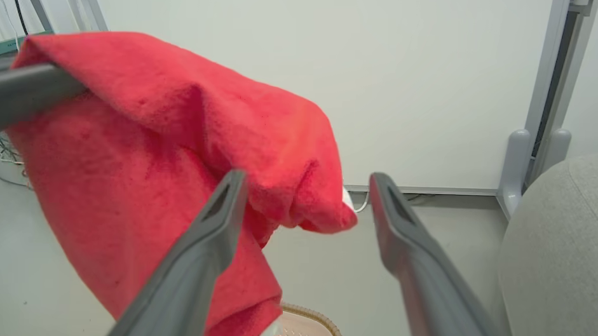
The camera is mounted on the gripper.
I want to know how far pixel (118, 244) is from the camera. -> 5.3 in
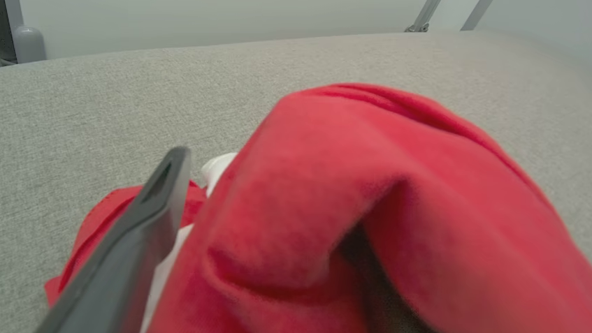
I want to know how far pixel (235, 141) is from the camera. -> 8.9 in
